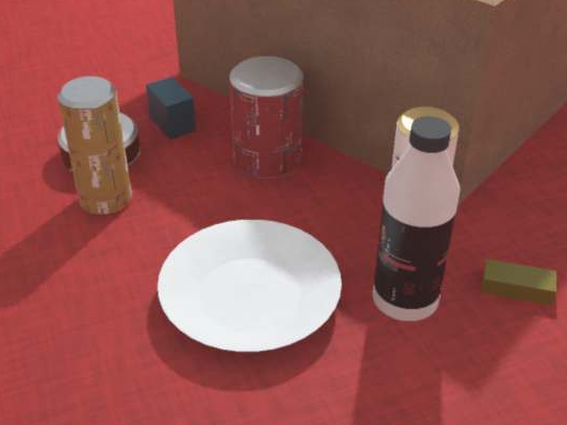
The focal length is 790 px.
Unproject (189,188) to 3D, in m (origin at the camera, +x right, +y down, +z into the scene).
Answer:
(-0.098, -0.025, 0.827)

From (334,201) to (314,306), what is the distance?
0.159 m

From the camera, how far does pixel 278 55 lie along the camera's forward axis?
2.838 feet

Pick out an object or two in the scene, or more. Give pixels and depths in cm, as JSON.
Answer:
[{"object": "block", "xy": [170, 107], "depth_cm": 86.6}, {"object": "plate", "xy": [249, 285], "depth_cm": 71.6}, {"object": "bottle", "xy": [416, 224], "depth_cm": 61.9}]

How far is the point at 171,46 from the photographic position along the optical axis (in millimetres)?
1056

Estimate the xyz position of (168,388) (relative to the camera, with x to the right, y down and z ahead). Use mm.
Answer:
(-92, 141, 635)

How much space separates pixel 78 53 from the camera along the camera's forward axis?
1.040m

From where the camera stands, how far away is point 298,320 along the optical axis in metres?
0.678

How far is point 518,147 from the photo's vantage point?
884 mm

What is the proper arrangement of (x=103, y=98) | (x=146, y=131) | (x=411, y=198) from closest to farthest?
(x=411, y=198), (x=103, y=98), (x=146, y=131)

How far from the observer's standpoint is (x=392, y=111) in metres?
0.798

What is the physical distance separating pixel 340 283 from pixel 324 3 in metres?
0.283

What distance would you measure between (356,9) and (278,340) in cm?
32.9

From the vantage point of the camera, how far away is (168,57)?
1.033 metres

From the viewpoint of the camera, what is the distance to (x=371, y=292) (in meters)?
0.716

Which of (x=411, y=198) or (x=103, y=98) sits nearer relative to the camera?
(x=411, y=198)

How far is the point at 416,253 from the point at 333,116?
10.36 inches

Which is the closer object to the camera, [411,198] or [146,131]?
[411,198]
